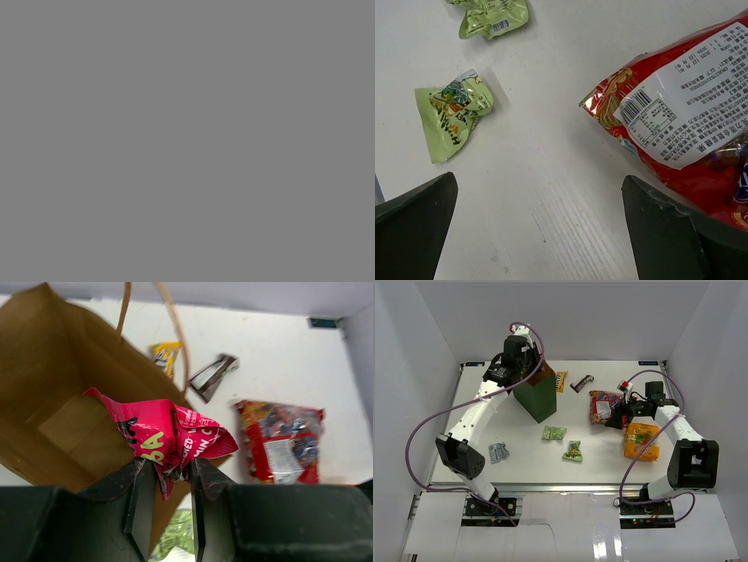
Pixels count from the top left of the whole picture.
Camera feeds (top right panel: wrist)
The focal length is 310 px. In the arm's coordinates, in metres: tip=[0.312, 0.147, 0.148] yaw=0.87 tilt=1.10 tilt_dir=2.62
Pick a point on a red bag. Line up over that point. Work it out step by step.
Red bag: at (717, 128)
Where the gripper would land: (593, 193)
Offset right in the image ≈ 0.089 m
Offset up in the image ≈ 0.034 m
Image right, in the arm's axes = (cos(yaw), sin(yaw)) = (cos(0.87), sin(0.87)) = (0.645, 0.764)
Image up, in the arm's axes = (-sin(yaw), cos(yaw)) = (-0.764, 0.645)
Move = offset right × image right + offset up × image up = 0.089 × (0.645, 0.764) + 0.034 × (-0.764, 0.645) = (0.031, 0.090) m
New position = tip + move = (0.312, 0.147) + (0.031, 0.090) = (0.343, 0.237) m
Distance to move = √(0.031² + 0.090²) = 0.095 m
Lined up before moving (within 0.02 m)? 0.095 ≥ 0.02, so no
